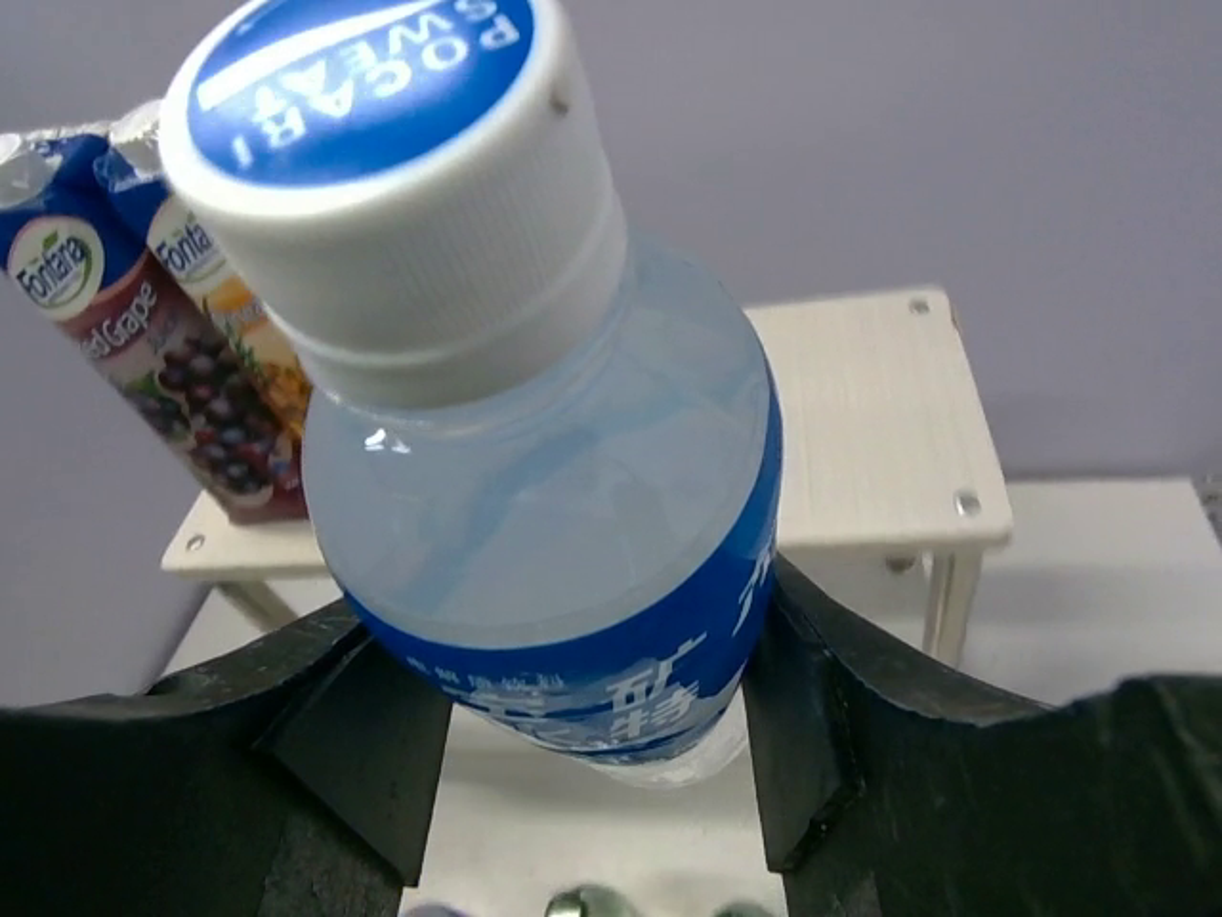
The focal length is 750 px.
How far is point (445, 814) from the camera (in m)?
0.678
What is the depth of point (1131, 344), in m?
0.652
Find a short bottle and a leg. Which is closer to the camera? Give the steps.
Short bottle: at (541, 469), depth ~ 7.4 cm
Leg: at (957, 572), depth ~ 39.5 cm
Depths: 7.4 < 39.5
Closer: short bottle
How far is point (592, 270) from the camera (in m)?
0.065
